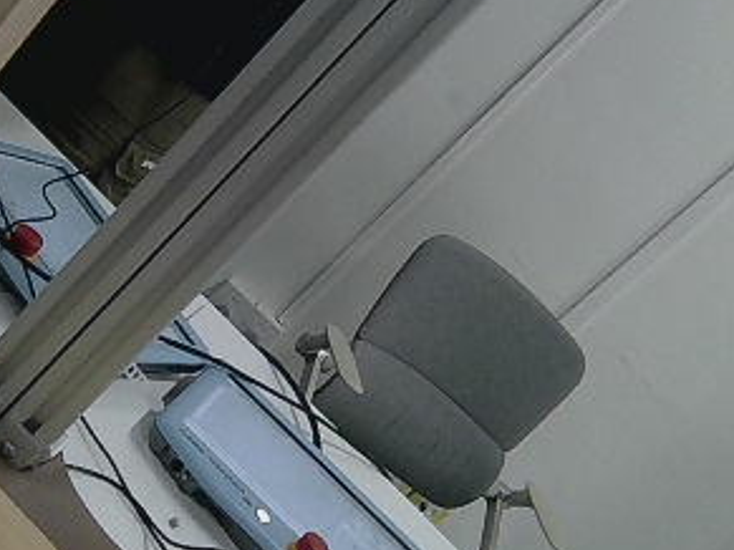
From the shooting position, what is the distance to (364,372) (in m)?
2.10

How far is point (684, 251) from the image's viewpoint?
2481mm

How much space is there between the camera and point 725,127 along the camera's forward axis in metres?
2.42

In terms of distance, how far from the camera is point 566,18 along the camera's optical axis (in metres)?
2.41

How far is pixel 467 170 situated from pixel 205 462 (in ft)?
5.25

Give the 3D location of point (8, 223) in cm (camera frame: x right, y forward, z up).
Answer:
(-32.3, 102.8, 4.8)

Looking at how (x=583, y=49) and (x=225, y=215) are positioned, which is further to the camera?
(x=583, y=49)

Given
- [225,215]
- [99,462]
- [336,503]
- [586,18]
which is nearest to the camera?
[225,215]

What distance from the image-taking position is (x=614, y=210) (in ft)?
8.15

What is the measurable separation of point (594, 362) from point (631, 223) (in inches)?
12.03

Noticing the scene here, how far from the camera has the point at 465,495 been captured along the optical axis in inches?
87.42

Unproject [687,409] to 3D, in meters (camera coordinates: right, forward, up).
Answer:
(0.669, 2.562, -0.287)

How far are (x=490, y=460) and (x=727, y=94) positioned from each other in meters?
0.86

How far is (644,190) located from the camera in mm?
2465

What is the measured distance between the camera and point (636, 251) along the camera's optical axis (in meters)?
2.49

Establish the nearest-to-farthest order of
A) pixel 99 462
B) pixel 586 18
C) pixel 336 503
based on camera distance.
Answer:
pixel 99 462
pixel 336 503
pixel 586 18

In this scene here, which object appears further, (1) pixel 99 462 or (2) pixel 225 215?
(1) pixel 99 462

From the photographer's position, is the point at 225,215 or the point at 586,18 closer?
the point at 225,215

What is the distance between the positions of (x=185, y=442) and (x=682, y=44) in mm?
1705

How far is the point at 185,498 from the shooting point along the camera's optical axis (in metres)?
0.97

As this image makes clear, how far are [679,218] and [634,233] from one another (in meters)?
0.09

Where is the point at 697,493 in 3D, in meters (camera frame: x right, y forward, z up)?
(0.703, 2.602, -0.470)

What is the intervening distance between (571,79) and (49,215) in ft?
5.04
